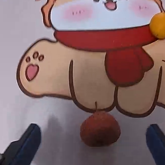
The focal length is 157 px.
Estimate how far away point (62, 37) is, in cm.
17.3
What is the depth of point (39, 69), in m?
0.16
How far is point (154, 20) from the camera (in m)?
0.17
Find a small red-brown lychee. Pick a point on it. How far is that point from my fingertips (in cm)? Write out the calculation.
Where the fingertips would meet: at (91, 125), depth ≈ 13.1 cm
Small red-brown lychee: at (100, 129), depth ≈ 11.7 cm
Ahead = object depth - fingertip depth = 11.7 - 13.1 = -1.4 cm
Right of the fingertips ≈ 0.7 cm
Down from the fingertips ≈ -0.1 cm
Straight-line distance = sqrt(ahead^2 + right^2 + down^2) = sqrt((-1.4)^2 + 0.7^2 + (-0.1)^2) = 1.6 cm
